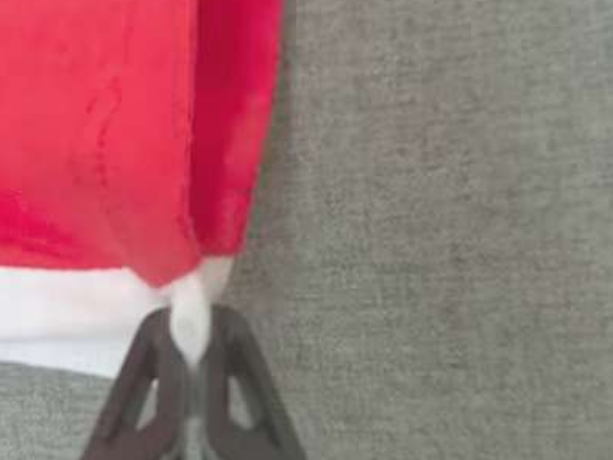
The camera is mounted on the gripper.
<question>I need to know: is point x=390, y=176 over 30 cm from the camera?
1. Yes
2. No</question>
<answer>2.</answer>
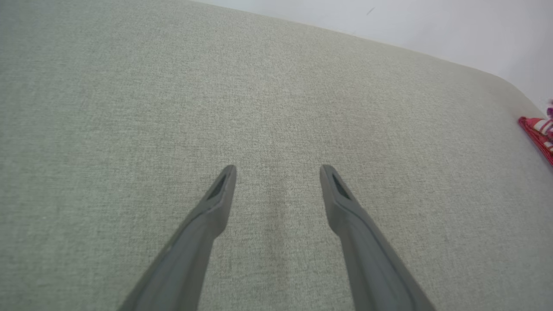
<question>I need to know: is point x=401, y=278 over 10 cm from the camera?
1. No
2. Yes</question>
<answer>1.</answer>
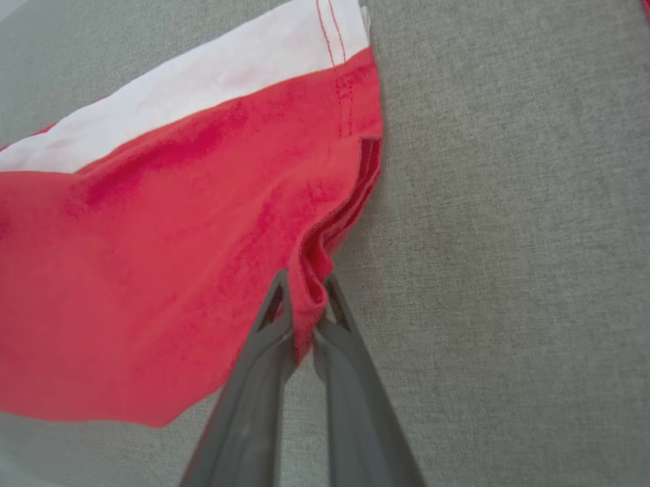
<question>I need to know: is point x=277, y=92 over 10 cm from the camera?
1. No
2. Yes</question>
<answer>2.</answer>
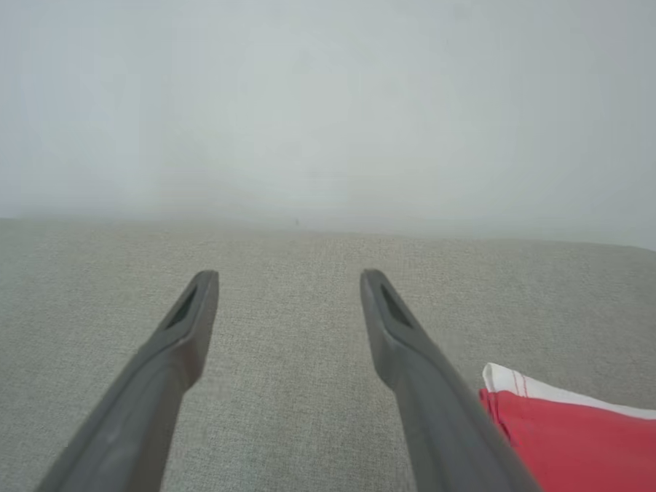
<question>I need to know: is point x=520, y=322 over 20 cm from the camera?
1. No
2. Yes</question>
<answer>2.</answer>
